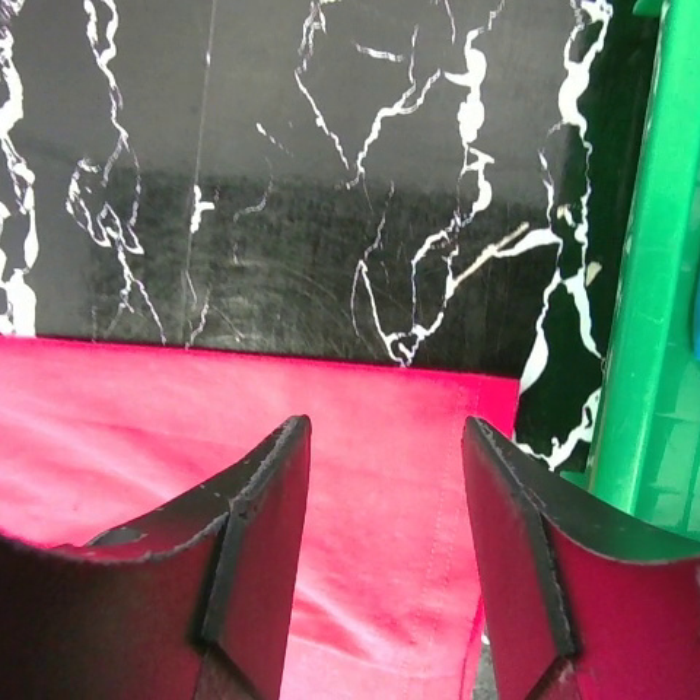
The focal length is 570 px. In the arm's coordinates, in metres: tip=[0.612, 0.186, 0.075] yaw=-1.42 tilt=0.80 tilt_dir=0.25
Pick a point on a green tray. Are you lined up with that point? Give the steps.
Green tray: at (687, 455)
Where the gripper would land if lowered straight down: (403, 398)
Error right in the picture ≈ 0.099 m
Error up in the picture ≈ -0.020 m
Picture right, in the arm's axes = (cos(yaw), sin(yaw)) = (cos(-1.42), sin(-1.42)) = (0.150, -0.989)
Picture up, in the arm's axes = (-sin(yaw), cos(yaw)) = (0.989, 0.150)
Move = error right * picture right + error up * picture up = 0.099 * (0.150, -0.989) + (-0.020) * (0.989, 0.150) = (-0.005, -0.101) m
New position = tip + move = (0.612, 0.186) + (-0.005, -0.101) = (0.607, 0.085) m
Length of the move = sqrt((-0.005)^2 + (-0.101)^2) = 0.101 m
Lined up (within 0.02 m)? 0.101 >= 0.02, so no
